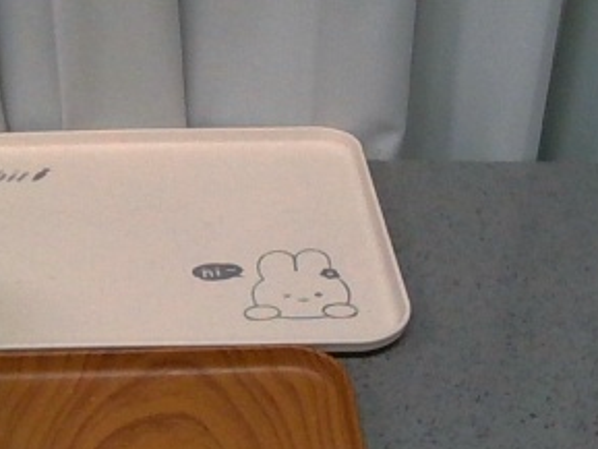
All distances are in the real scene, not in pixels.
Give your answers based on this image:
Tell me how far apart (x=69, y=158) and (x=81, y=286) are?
0.168 meters

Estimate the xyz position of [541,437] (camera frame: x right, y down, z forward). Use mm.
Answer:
(120, 107, 426)

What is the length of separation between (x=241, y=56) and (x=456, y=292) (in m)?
0.251

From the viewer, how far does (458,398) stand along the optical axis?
44.7 centimetres

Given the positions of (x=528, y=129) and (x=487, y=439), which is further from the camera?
(x=528, y=129)

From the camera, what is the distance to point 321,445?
1.347 ft

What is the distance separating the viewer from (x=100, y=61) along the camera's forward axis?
619 mm

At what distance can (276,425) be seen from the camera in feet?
1.381

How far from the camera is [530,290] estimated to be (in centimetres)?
52.9

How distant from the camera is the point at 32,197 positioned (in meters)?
0.600

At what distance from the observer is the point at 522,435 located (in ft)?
1.399

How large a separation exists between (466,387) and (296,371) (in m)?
0.091

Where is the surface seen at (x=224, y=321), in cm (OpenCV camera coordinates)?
(-4.5, 5.8, 49.1)

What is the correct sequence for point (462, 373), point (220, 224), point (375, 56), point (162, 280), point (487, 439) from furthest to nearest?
1. point (375, 56)
2. point (220, 224)
3. point (162, 280)
4. point (462, 373)
5. point (487, 439)

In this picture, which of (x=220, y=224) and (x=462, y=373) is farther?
(x=220, y=224)

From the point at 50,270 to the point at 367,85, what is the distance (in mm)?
283

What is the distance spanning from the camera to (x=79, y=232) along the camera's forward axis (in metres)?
0.565

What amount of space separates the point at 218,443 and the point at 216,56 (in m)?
0.332

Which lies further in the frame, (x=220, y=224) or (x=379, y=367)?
(x=220, y=224)

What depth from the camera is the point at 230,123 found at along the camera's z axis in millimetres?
672

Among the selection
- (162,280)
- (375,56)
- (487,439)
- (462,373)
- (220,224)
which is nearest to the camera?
(487,439)

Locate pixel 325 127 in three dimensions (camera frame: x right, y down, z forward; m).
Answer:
(0.021, -0.079, 0.669)

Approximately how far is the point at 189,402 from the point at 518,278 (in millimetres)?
232
